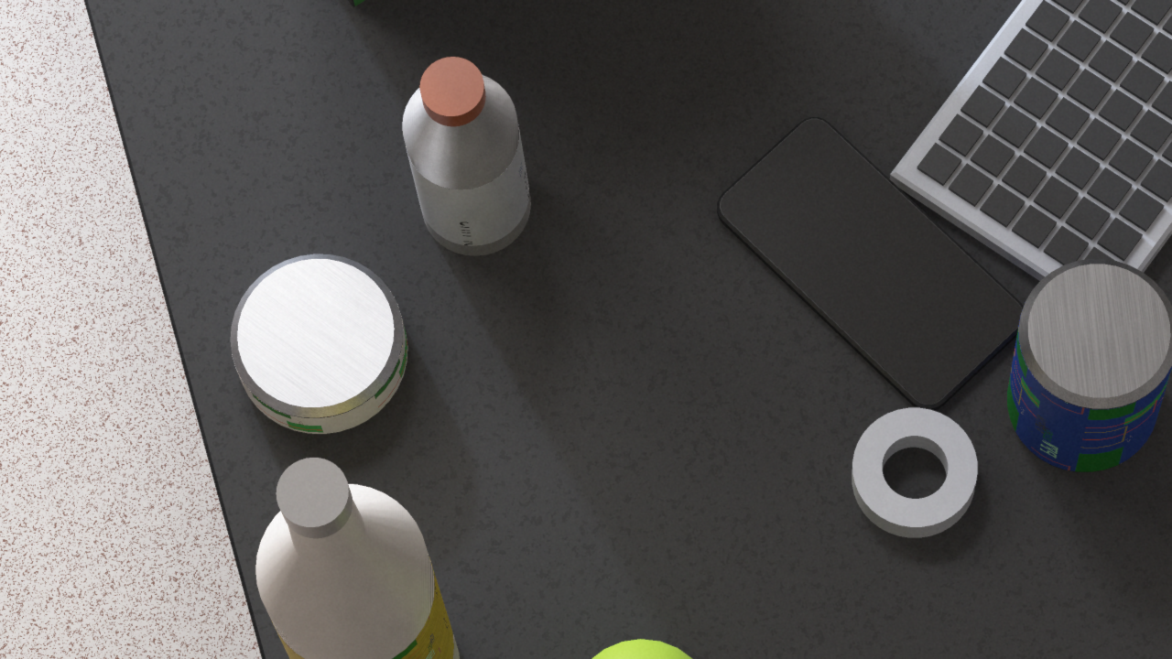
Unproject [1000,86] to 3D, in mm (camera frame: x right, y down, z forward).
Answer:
(207, -122, 1979)

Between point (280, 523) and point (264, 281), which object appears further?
point (264, 281)

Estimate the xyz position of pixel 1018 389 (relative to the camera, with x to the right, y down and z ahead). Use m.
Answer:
(0.206, 0.029, 1.882)

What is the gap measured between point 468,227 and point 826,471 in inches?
8.37

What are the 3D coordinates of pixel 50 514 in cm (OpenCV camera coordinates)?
(-36.4, 12.6, 268.7)

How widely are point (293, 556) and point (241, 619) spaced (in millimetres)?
976

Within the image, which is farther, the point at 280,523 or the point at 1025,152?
the point at 1025,152

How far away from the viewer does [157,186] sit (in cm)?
200.2

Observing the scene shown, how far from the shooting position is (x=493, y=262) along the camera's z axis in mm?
1980

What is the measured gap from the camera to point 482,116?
1859 mm

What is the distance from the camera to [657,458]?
194.3cm

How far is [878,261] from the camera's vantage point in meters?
1.962

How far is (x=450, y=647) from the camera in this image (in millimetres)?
1855

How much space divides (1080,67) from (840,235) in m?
0.149

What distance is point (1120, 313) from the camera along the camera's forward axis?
1.840m

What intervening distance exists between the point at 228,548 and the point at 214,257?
0.713 meters

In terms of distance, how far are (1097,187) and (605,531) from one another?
298 millimetres

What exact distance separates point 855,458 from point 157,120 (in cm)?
39.9

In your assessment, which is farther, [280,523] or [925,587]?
[925,587]

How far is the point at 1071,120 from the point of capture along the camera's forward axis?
6.469 feet

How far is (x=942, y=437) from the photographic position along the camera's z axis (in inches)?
75.57
